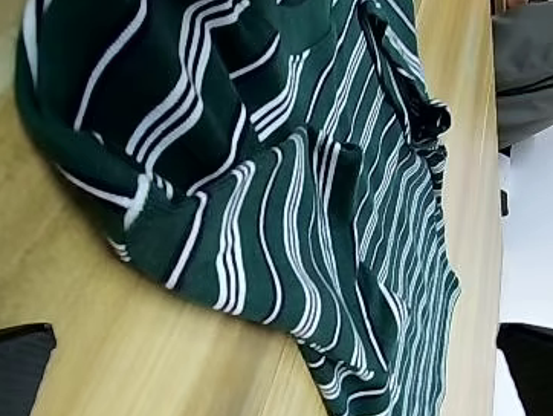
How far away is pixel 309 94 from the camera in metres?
0.206

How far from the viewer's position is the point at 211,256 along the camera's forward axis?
13.7 centimetres

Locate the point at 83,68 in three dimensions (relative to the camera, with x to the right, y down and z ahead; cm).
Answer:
(-4.3, -3.0, 11.2)

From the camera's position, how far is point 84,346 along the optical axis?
108 mm

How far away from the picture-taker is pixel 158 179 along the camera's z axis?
125 millimetres

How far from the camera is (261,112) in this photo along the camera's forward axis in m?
0.164

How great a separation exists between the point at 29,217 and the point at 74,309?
0.075 feet

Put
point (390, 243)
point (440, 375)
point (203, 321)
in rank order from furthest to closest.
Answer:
point (440, 375), point (390, 243), point (203, 321)

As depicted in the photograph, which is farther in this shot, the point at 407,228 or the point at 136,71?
the point at 407,228

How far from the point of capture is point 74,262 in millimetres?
110

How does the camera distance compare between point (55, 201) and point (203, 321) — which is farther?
point (203, 321)

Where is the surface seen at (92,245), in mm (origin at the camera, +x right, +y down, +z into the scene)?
(-45, 9, 114)

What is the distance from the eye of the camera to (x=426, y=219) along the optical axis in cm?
37.9

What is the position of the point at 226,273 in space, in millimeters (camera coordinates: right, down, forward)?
(-15, 20, 143)

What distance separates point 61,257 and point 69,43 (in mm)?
47

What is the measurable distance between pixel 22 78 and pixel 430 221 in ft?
1.103

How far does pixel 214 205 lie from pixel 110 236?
0.111 ft

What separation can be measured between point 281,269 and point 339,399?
0.091 meters

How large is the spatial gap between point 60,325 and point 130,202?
33 mm

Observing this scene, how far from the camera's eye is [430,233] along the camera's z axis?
1.272ft

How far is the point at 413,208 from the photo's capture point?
1.160ft

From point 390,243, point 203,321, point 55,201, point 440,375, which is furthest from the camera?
point 440,375

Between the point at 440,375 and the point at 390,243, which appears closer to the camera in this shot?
the point at 390,243
